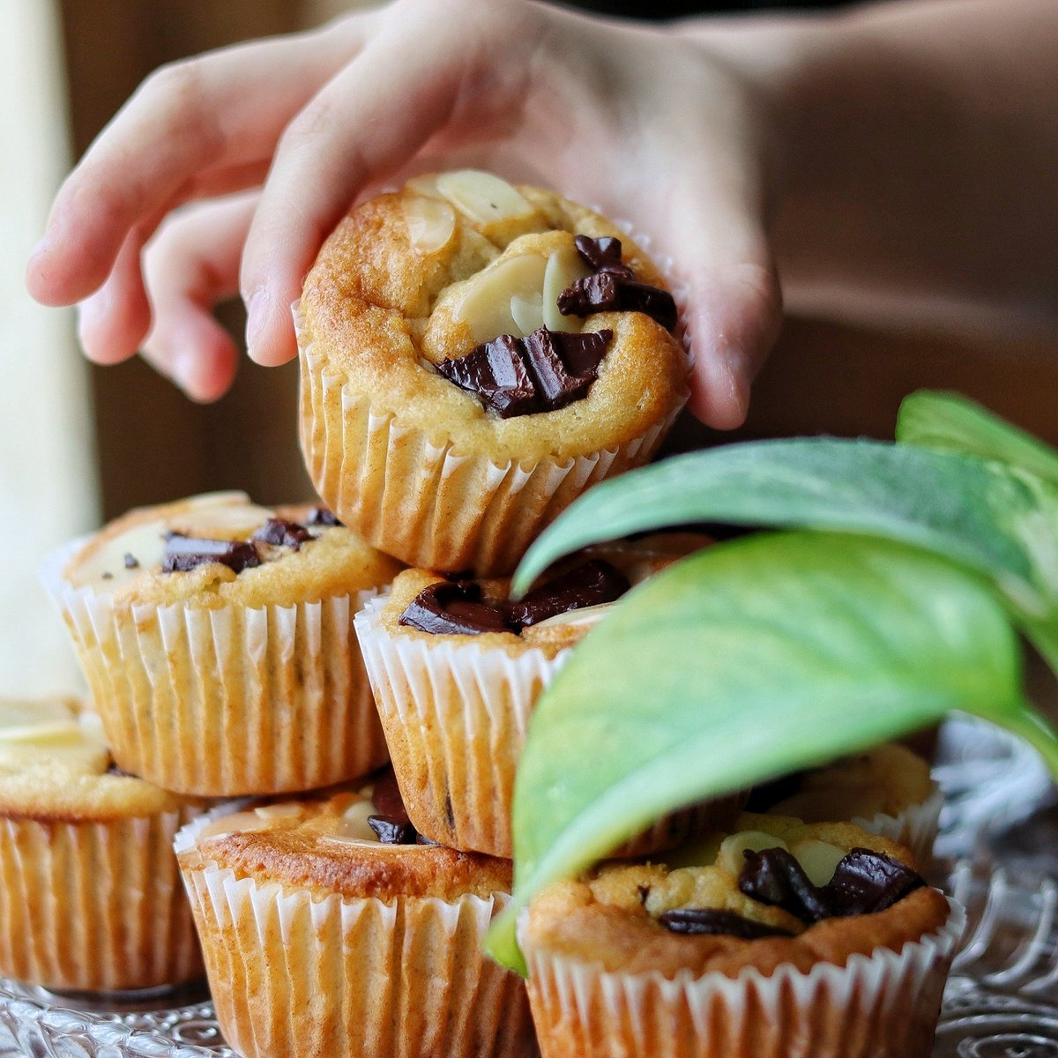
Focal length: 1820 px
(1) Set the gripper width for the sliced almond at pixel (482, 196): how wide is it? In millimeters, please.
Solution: 10 mm
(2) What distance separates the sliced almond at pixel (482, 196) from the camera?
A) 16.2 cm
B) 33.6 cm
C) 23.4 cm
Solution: B) 33.6 cm
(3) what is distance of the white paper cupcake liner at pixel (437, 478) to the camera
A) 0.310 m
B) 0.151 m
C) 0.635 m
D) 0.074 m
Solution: A) 0.310 m
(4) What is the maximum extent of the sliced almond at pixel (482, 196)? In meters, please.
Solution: 0.019 m
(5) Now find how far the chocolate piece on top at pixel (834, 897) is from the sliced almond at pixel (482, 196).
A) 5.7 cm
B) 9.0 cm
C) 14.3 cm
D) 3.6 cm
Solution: C) 14.3 cm
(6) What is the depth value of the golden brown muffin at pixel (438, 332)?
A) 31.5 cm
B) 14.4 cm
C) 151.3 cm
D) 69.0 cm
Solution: A) 31.5 cm
